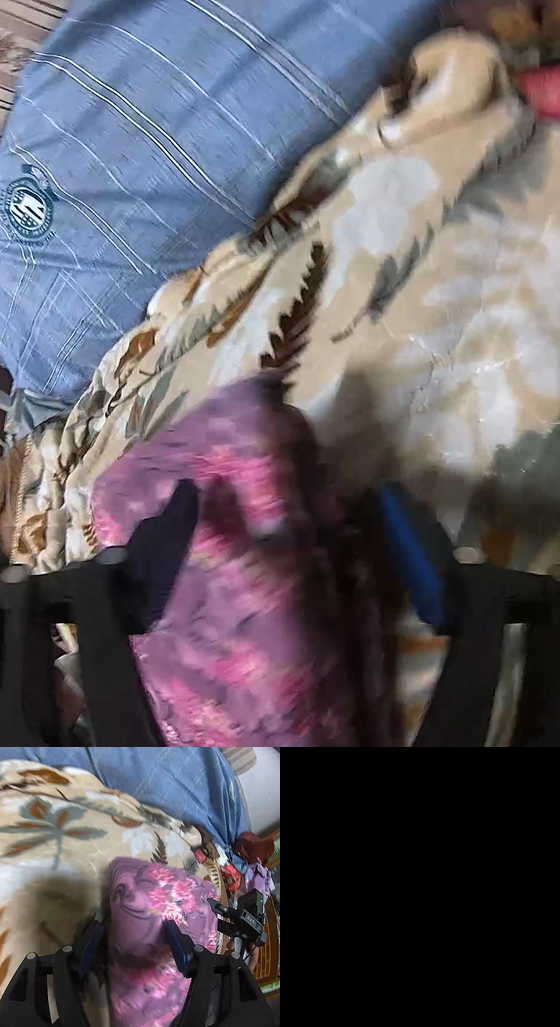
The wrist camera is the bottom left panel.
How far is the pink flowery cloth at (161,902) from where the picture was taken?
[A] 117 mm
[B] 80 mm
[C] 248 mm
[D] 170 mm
[A] 117 mm
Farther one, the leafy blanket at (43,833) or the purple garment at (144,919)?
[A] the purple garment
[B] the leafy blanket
[B] the leafy blanket
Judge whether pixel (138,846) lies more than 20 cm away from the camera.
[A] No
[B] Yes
[B] Yes
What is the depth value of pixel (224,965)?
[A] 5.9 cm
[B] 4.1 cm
[A] 5.9 cm
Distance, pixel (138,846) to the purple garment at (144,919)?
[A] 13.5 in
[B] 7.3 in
[B] 7.3 in
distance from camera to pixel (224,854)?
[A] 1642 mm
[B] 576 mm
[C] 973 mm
[B] 576 mm
